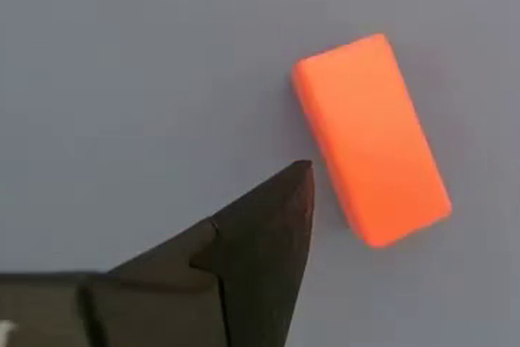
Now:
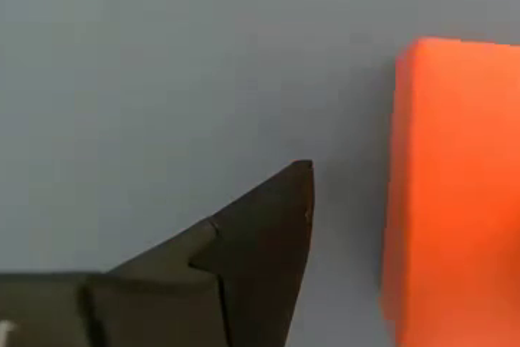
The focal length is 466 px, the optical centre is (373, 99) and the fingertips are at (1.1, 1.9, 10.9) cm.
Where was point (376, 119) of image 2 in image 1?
[287, 131]
